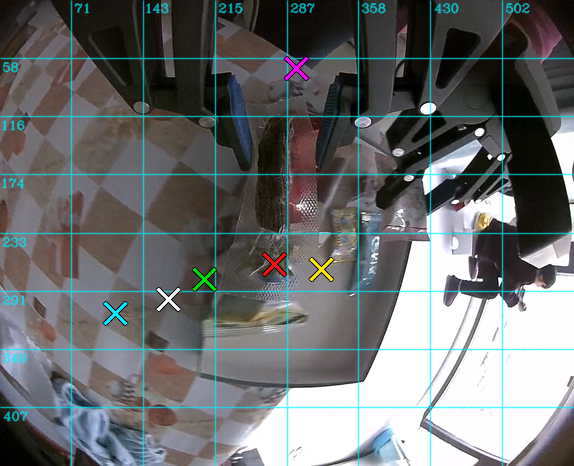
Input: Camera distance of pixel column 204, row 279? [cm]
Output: Approximately 21.9 cm
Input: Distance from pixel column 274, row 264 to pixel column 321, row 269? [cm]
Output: Approximately 10.8 cm
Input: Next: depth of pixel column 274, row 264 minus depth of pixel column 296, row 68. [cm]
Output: Approximately -10.3 cm
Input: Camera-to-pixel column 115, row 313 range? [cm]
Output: Approximately 17.8 cm
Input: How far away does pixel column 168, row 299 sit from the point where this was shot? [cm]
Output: Approximately 20.4 cm
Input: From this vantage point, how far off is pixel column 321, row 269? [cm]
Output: Approximately 24.4 cm
